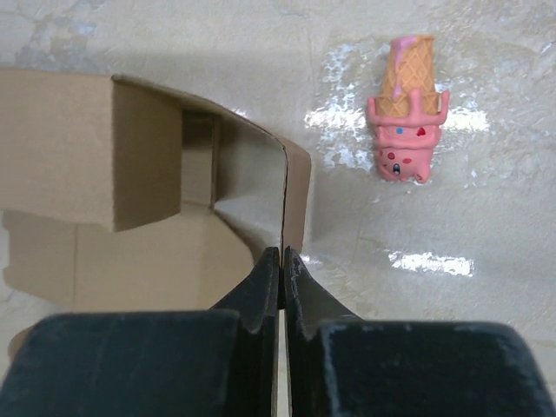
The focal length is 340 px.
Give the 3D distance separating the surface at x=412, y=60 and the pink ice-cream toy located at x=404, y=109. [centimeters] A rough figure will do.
Estimated: 2 centimeters.
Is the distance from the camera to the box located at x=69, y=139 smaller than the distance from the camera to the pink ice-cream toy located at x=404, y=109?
yes
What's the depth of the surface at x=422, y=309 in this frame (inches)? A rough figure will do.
I'd say 8 inches.
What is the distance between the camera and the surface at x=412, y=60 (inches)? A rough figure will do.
I'd say 6 inches.
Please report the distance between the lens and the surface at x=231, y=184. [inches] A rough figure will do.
Roughly 9 inches from the viewpoint.
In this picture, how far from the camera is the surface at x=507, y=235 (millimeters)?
That's 199 millimeters.
